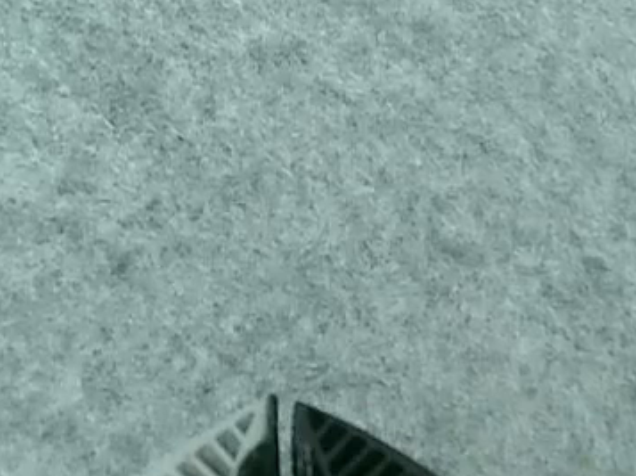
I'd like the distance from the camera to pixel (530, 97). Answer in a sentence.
The camera is separated from pixel (530, 97) by 18.6 cm.
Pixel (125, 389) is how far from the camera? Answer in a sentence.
In this image, the depth of pixel (125, 389) is roughly 13.9 cm.
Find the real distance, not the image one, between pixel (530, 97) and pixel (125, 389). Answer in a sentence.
Taking depth into account, pixel (530, 97) and pixel (125, 389) are 11.1 cm apart.
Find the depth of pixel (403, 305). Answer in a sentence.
Pixel (403, 305) is at a depth of 16.2 cm.
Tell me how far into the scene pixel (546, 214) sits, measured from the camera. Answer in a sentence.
Pixel (546, 214) has a depth from the camera of 18.0 cm.
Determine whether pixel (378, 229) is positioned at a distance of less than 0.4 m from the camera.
yes
